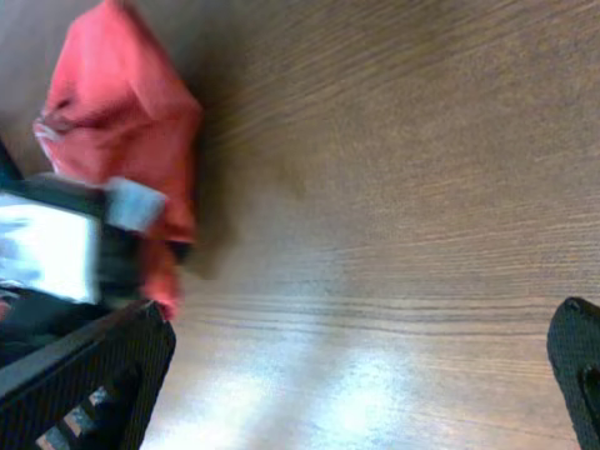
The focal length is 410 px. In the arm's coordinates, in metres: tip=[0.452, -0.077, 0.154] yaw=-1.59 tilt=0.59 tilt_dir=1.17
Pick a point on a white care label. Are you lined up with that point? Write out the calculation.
White care label: pixel (135, 200)
Where the gripper would land: (514, 232)
Offset right in the image ≈ -0.234 m
Offset up in the image ≈ 0.009 m
Image right, in the arm's axes = (cos(yaw), sin(yaw)) = (cos(-1.59), sin(-1.59)) = (-0.019, -1.000)
Image up, in the arm's axes = (-sin(yaw), cos(yaw)) = (1.000, -0.019)
Move = offset right * image right + offset up * image up = -0.234 * (-0.019, -1.000) + 0.009 * (1.000, -0.019) = (0.013, 0.234) m
Goal = tip + move = (0.452, -0.077) + (0.013, 0.234) = (0.465, 0.157) m
Length of the move = sqrt(0.013^2 + 0.234^2) = 0.234 m
Lined up (within 0.02 m)? 0.234 >= 0.02, so no
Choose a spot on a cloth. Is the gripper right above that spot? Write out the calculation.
Cloth: pixel (116, 125)
Where the gripper would land: (514, 232)
Offset right in the image ≈ -0.289 m
Offset up in the image ≈ 0.059 m
Image right, in the arm's axes = (cos(yaw), sin(yaw)) = (cos(-1.59), sin(-1.59)) = (-0.019, -1.000)
Image up, in the arm's axes = (-sin(yaw), cos(yaw)) = (1.000, -0.019)
Move = offset right * image right + offset up * image up = -0.289 * (-0.019, -1.000) + 0.059 * (1.000, -0.019) = (0.064, 0.288) m
Goal = tip + move = (0.452, -0.077) + (0.064, 0.288) = (0.516, 0.211) m
Length of the move = sqrt(0.064^2 + 0.288^2) = 0.295 m
Lined up (within 0.02 m)? 0.295 >= 0.02, so no
